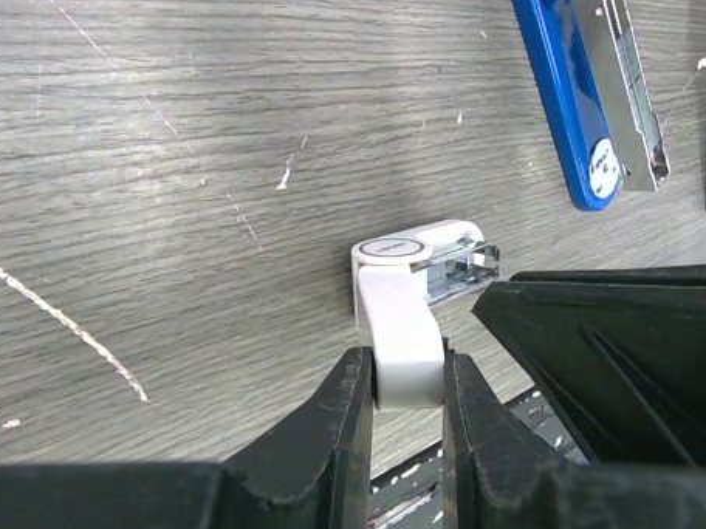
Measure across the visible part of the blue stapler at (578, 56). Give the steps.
Real size ≈ 4.0 cm
Opposite edges: (532, 70), (633, 40)
Apparent size = √((633 - 532)² + (70 - 40)²) = 105 px
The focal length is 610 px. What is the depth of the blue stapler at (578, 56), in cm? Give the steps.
Depth = focal length × real size / apparent size = 610 × 4.0 / 105 = 23.2 cm
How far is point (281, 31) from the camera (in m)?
0.169
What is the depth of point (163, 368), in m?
0.163
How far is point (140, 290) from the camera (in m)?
0.155
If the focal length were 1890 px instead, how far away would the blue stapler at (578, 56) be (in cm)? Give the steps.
Depth = focal length × real size / apparent size = 1890 × 4.0 / 105 = 72.0 cm
